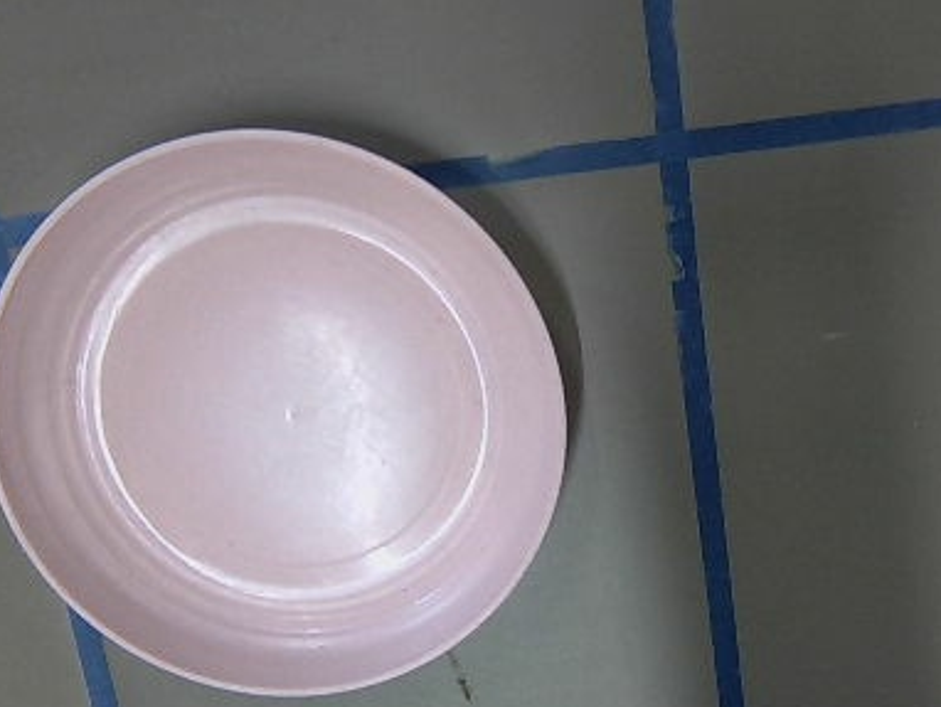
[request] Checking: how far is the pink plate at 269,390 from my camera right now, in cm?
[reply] 41.9
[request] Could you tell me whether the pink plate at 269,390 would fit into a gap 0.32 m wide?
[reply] yes
